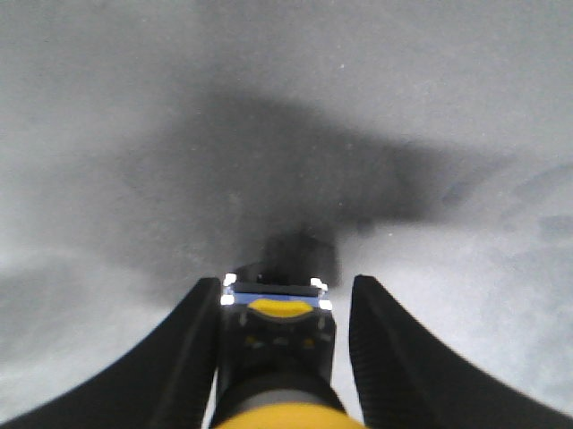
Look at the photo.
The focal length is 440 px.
range to point (348, 54)	5.5 inches
camera range to point (268, 251)	5.8 inches
Distance (point (424, 257), point (51, 182))	4.9 inches
